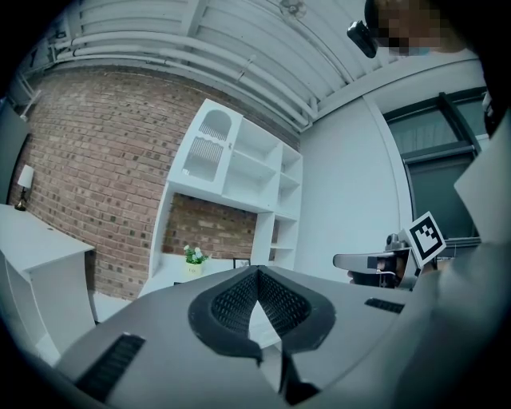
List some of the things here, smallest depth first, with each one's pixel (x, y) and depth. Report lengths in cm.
1. potted white flower: [195, 259], 62.9 cm
2. white shelf cabinet: [223, 157], 68.4 cm
3. small picture frame: [237, 263], 89.1 cm

